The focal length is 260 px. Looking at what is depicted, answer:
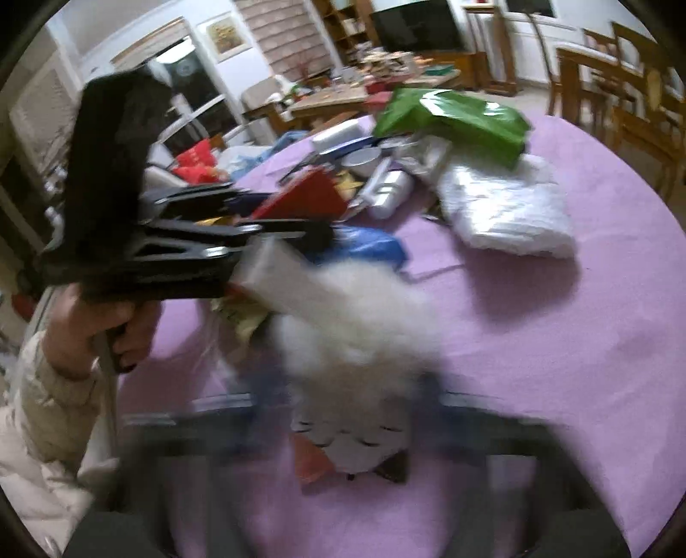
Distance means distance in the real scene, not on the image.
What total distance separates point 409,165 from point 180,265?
0.185m

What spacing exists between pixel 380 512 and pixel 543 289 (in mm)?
152

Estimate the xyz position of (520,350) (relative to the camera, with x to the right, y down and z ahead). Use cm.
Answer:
(9.2, 3.3, 11.5)

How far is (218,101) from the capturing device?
8.394ft

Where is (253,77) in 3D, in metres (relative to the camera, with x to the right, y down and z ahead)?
(-1.241, -2.854, 2.621)

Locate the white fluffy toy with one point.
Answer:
(355, 326)

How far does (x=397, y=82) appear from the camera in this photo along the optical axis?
54.57 inches

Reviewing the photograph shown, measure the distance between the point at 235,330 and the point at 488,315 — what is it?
178 mm

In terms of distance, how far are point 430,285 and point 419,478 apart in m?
0.112

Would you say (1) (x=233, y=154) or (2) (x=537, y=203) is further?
(1) (x=233, y=154)

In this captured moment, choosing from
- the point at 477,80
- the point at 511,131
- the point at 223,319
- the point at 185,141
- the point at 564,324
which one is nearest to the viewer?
the point at 564,324

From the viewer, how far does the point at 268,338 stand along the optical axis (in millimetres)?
182

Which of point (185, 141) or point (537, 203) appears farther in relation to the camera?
point (185, 141)

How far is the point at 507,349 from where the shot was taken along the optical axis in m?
0.119

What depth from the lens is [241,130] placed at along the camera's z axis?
9.579 ft

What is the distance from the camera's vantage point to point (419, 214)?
0.203 metres

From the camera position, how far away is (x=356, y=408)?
9.6cm

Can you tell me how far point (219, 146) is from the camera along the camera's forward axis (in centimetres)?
243.3
